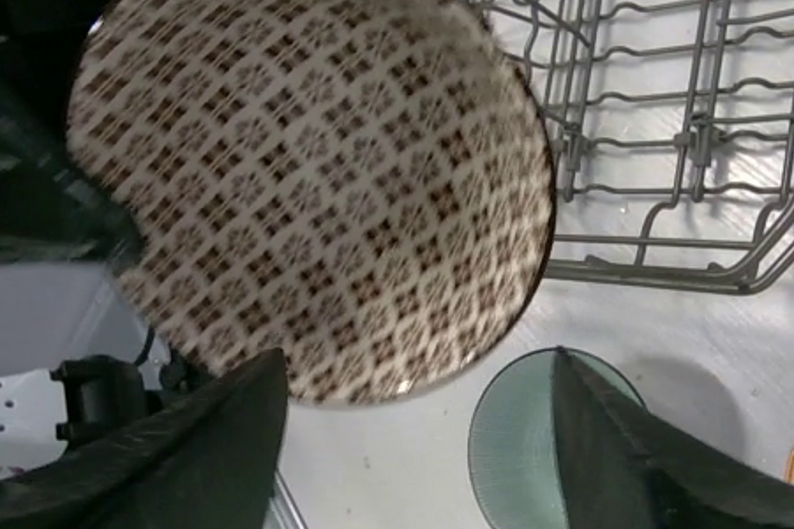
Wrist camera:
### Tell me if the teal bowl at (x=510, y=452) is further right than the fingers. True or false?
True.

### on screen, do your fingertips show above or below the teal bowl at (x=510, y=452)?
Above.

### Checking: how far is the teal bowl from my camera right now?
0.404 m.

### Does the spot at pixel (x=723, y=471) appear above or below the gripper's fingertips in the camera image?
Below.

